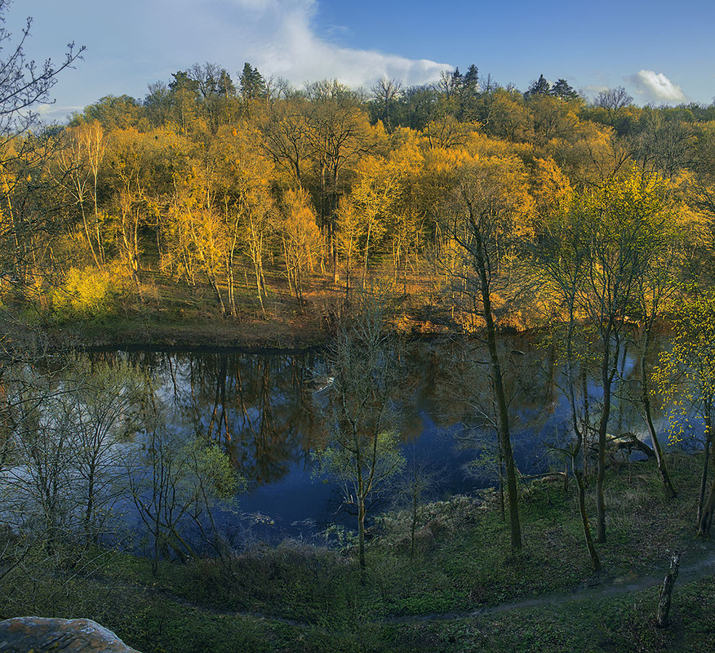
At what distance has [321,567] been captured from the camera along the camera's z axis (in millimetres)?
13820

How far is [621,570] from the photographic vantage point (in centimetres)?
1131

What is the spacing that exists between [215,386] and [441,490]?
1575cm

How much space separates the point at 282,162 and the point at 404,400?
3003 centimetres

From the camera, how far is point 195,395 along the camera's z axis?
26750mm

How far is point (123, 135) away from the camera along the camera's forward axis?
4078 centimetres

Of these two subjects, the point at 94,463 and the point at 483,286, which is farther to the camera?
the point at 94,463

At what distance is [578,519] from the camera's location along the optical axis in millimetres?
14906

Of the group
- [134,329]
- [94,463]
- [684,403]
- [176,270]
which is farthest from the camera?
[176,270]

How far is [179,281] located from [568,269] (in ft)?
114

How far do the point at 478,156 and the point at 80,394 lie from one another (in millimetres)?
38946

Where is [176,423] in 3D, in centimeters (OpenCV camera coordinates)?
(-880, 471, 2256)

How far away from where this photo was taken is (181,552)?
15516mm

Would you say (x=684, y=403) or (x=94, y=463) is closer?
(x=94, y=463)

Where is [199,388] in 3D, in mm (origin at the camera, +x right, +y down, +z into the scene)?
(-9451, 3736, 27734)

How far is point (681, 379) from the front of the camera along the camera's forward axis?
50.5ft

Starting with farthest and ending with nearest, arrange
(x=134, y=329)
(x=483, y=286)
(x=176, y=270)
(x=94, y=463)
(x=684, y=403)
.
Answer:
(x=176, y=270) > (x=134, y=329) > (x=684, y=403) > (x=94, y=463) > (x=483, y=286)

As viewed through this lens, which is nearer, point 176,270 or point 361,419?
point 361,419

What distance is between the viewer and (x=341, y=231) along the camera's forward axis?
3916cm

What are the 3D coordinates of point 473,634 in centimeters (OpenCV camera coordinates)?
(241, 638, 959)

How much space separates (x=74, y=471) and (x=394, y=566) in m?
11.8

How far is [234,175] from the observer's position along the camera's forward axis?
35.5 m

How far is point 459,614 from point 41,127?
12958 millimetres
